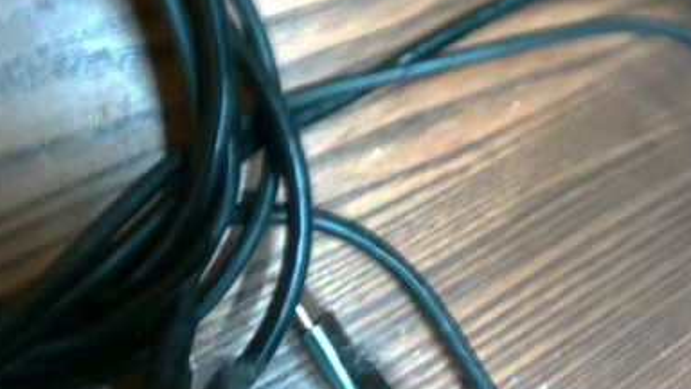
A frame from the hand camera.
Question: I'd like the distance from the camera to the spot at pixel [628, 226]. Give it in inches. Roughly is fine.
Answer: Roughly 7 in from the viewpoint.

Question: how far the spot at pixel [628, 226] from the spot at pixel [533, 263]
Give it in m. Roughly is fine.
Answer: Estimated: 0.03 m.

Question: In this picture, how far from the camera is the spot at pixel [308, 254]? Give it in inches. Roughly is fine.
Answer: Around 5 in.

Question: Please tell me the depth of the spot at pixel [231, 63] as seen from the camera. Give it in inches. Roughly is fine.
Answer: It's roughly 4 in from the lens.

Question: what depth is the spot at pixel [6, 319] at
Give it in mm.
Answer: Depth: 92 mm.

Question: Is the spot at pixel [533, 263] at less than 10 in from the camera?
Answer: yep

